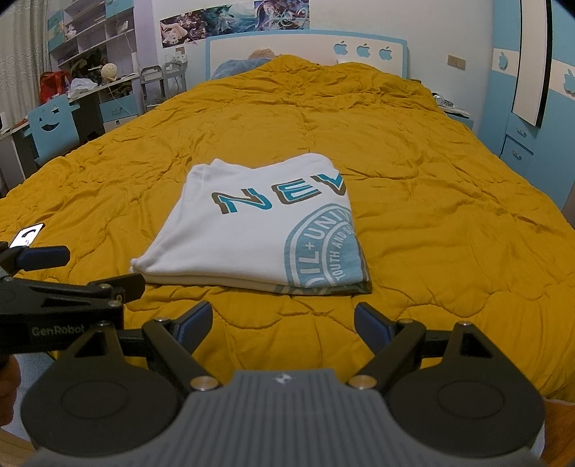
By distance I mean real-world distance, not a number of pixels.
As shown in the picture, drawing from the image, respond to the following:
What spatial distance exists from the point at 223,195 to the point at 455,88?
7.309ft

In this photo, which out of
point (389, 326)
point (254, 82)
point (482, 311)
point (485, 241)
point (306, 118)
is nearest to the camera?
point (389, 326)

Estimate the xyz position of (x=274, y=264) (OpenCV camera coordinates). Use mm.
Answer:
(-10, 17, 231)

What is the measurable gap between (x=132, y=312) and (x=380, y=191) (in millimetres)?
368

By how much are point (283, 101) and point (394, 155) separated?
766 mm

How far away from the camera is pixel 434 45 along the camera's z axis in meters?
1.38

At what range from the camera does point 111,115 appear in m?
1.72

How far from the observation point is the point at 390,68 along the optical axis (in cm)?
155.1

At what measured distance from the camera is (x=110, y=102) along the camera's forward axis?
1654 millimetres

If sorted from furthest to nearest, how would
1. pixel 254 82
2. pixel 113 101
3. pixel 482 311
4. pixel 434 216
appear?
pixel 113 101 > pixel 254 82 > pixel 434 216 > pixel 482 311

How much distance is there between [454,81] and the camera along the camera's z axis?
1.52 meters

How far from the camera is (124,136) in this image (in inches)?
30.22

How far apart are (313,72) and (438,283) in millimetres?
1532

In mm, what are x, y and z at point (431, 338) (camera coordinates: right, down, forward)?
(53, 34, 83)

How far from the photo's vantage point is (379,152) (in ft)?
1.79

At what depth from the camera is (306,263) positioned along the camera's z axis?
234 mm

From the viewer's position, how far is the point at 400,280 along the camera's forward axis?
8.82 inches

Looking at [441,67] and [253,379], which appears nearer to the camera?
[253,379]

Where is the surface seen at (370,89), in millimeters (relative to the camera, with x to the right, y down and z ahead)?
(448, -823, 1211)

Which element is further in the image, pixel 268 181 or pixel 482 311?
pixel 268 181

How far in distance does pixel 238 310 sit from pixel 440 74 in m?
2.28

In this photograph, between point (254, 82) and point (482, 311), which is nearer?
point (482, 311)

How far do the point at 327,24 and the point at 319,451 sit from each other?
2211 millimetres
